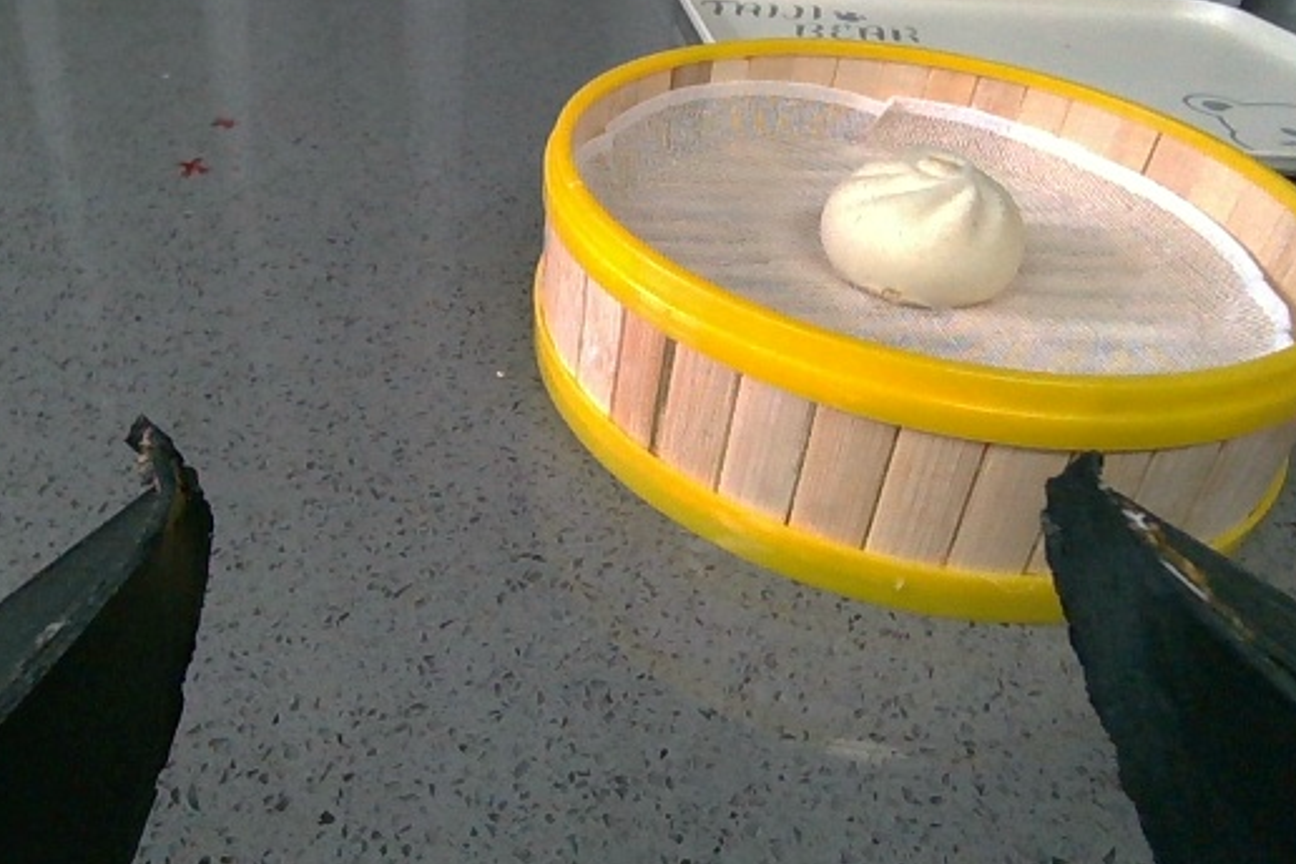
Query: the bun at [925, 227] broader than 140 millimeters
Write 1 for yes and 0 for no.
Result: 0
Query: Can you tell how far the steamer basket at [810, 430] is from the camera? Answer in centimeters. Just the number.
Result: 22.1
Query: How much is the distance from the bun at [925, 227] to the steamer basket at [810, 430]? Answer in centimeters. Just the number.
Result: 9.6
